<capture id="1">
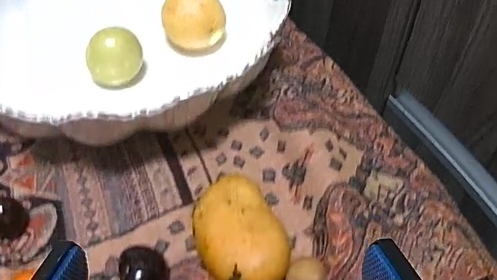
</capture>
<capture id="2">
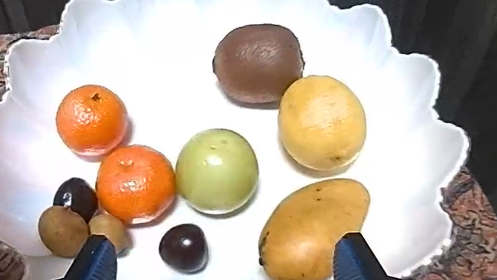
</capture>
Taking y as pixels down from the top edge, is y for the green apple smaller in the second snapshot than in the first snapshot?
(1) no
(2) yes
1
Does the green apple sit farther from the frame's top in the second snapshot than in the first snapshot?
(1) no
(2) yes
2
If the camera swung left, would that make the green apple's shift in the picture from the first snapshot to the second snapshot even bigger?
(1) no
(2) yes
2
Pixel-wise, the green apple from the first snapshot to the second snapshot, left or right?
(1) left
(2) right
2
